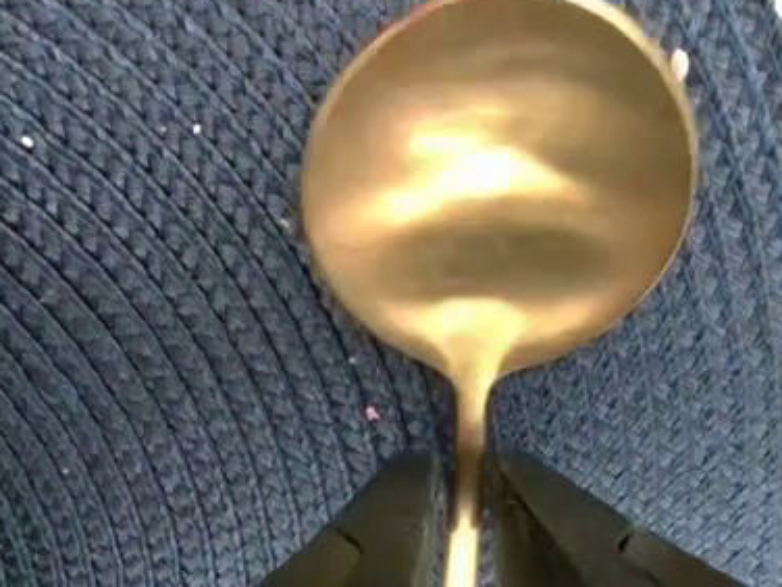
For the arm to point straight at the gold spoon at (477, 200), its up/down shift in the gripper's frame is 4 cm up.
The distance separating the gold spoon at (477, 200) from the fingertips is 4 cm.
